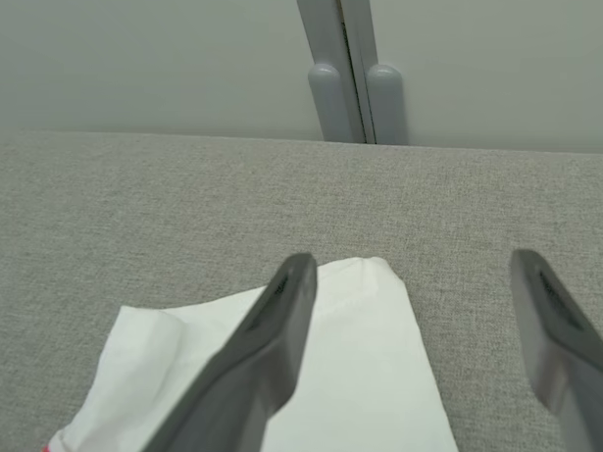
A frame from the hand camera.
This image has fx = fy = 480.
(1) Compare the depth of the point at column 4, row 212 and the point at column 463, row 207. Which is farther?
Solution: The point at column 4, row 212.
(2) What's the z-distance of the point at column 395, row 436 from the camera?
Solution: Roughly 17.6 cm.
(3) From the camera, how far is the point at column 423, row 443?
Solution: Roughly 17.2 cm.
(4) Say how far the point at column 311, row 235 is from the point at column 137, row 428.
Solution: Roughly 11.3 cm.
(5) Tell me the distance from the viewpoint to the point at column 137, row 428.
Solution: Roughly 20.4 cm.
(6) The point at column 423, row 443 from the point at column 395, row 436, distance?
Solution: Roughly 1.0 cm.
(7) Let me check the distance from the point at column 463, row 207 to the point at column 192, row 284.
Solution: Roughly 14.3 cm.
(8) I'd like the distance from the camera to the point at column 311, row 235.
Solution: Roughly 25.3 cm.
